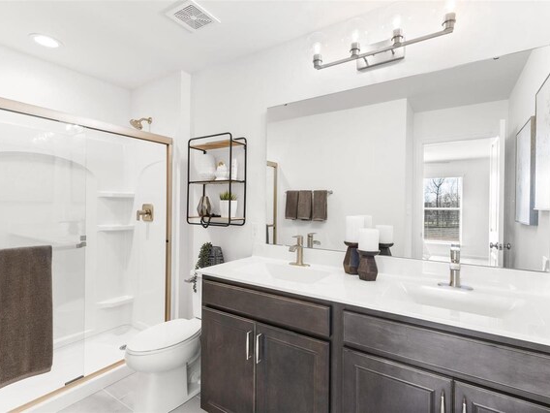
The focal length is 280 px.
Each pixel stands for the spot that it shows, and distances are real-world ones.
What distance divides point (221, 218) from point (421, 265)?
4.54 feet

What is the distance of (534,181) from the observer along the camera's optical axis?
1249 mm

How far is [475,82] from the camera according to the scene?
1371 mm

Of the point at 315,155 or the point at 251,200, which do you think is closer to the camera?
the point at 315,155

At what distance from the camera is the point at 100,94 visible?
2.74 metres

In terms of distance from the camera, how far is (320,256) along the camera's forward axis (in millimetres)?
1800

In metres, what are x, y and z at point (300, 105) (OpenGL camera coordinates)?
(0.17, 0.67, -1.89)

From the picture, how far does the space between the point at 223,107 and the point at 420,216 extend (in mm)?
1675

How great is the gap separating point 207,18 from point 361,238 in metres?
1.61

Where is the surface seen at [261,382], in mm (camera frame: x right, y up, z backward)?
(-61, -850, -1374)

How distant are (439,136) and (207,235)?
1.82 m

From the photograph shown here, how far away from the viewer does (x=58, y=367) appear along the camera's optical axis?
1.86 m

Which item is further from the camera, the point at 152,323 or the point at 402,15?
the point at 152,323

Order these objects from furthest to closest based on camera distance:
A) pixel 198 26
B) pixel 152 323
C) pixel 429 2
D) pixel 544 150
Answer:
1. pixel 152 323
2. pixel 198 26
3. pixel 429 2
4. pixel 544 150

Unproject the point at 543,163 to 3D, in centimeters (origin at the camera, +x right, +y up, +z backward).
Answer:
(118, 19, -121)

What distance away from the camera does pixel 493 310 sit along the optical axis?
1.14 metres

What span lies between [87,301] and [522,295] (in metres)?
2.95

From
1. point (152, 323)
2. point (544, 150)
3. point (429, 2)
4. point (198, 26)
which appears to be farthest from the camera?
point (152, 323)

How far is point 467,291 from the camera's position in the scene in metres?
1.23

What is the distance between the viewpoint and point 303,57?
1889 millimetres

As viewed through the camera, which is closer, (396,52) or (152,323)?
(396,52)

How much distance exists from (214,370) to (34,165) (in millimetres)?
1603

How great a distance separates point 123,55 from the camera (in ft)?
7.50
